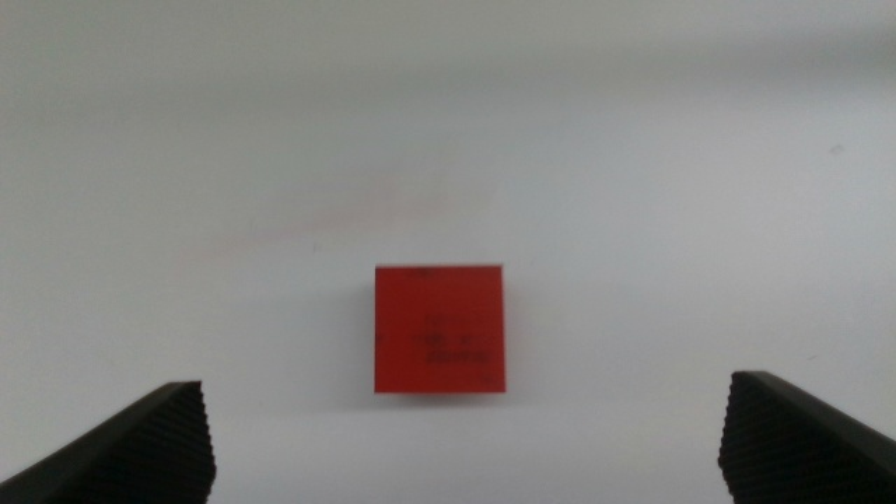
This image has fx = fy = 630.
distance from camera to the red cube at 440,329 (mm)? 258 mm from the camera.
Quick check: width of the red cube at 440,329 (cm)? Looks like 5.3 cm.
